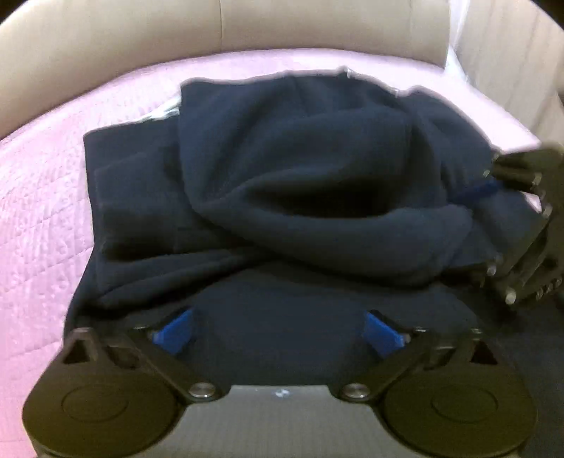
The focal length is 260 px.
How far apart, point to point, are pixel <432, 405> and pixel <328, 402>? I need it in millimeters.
Roughly 26 mm in a straight line.
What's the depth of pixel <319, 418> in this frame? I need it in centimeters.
4.9 cm, roughly.
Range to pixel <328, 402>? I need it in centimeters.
5.4 cm.
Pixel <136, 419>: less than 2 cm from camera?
No
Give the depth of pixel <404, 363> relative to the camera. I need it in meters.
Roughly 0.069 m from the viewpoint.
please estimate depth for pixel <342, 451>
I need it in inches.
The depth is 1.5 in.
